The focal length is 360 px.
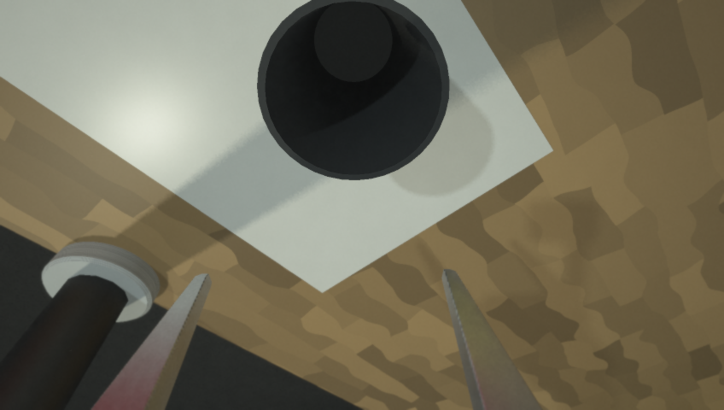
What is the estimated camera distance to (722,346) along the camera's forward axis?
0.437m

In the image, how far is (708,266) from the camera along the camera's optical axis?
0.349 meters

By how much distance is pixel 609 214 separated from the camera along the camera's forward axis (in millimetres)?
306

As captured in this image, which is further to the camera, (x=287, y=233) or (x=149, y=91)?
(x=287, y=233)

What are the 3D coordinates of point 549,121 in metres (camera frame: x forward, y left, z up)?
(0.253, -0.132, 0.059)

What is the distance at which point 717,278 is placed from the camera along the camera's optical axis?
1.183ft

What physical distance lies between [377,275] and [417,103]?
0.213 metres

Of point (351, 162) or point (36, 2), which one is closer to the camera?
point (351, 162)

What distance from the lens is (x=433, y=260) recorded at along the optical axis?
0.336m

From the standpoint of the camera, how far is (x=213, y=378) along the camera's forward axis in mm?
1867

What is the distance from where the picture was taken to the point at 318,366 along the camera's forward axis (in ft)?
1.463

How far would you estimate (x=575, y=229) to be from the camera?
316 mm

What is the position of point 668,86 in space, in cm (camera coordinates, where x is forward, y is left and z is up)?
(24.0, -20.4, 7.9)

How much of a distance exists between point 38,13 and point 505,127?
0.295 m

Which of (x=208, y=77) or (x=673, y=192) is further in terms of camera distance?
(x=673, y=192)

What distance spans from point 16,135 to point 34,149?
1.3 cm

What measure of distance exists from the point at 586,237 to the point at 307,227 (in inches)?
9.78

